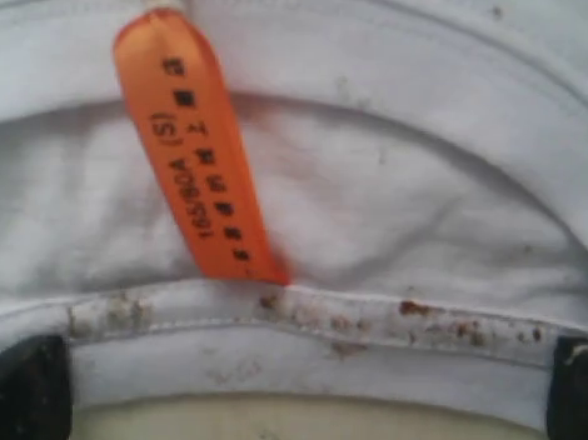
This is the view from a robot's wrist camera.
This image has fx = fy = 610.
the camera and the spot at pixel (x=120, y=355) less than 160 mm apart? yes
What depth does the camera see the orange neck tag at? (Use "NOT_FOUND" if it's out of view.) The orange neck tag has a depth from the camera of 96 mm.
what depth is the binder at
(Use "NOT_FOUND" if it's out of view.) NOT_FOUND
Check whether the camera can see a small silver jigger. no
